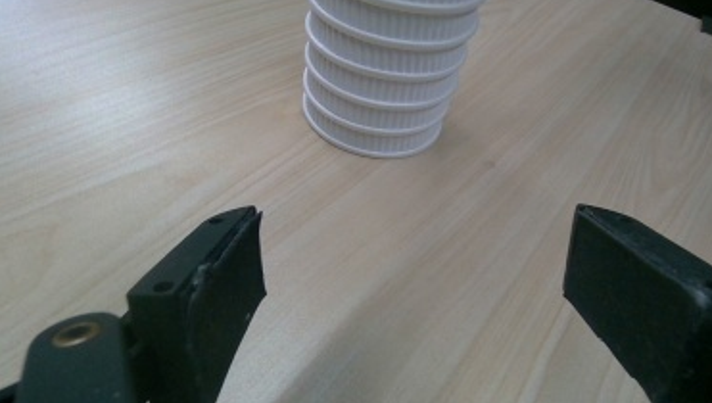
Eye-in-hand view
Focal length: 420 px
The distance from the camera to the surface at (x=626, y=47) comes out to 35.0cm.
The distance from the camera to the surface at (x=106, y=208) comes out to 17.2cm.
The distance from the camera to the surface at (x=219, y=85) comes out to 23.5cm.
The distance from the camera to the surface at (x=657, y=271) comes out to 6.8cm.
